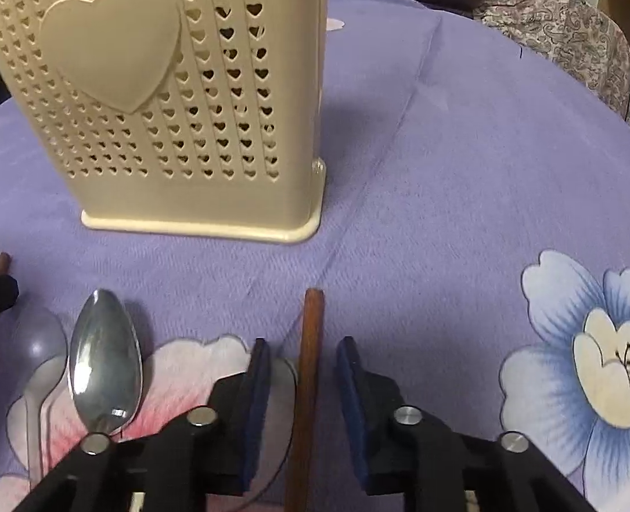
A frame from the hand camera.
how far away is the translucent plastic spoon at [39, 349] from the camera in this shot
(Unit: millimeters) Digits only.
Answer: 125
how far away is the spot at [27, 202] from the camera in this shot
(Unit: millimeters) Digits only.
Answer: 184
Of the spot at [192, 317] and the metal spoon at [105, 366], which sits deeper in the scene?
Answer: spot at [192, 317]
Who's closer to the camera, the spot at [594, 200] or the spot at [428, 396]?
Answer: spot at [428, 396]
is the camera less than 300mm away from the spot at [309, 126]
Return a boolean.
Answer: True
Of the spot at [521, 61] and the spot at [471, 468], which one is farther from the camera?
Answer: spot at [521, 61]
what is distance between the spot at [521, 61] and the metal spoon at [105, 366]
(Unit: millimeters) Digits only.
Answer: 459
